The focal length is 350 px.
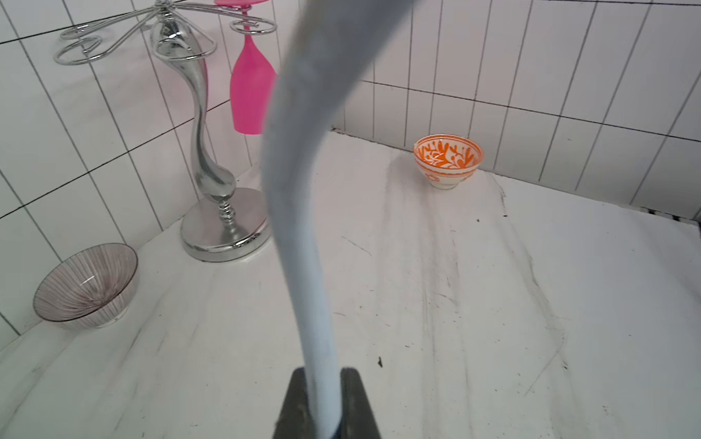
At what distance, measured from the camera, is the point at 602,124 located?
582 mm

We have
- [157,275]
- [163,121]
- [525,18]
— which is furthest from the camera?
[525,18]

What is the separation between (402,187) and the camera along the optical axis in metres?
0.613

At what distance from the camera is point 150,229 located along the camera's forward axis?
0.536 m

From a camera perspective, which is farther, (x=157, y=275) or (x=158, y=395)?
(x=157, y=275)

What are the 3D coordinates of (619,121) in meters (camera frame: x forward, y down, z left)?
(0.569, -0.146, -0.414)

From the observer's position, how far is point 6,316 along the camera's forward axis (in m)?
0.399

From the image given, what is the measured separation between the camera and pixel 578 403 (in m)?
0.365

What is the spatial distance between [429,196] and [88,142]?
50.5 cm

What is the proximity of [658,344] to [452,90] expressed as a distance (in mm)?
458

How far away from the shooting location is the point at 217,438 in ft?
1.085

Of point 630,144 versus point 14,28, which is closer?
point 14,28

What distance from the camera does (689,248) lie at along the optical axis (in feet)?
1.678

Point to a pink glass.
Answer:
[251,90]

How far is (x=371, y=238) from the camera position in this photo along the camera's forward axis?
20.55 inches

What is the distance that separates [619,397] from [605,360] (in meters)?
0.035

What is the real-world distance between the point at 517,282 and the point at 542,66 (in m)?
0.342

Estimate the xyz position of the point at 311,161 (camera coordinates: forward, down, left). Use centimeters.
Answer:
(6.2, -1.0, 0.7)

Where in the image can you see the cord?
[289,186]
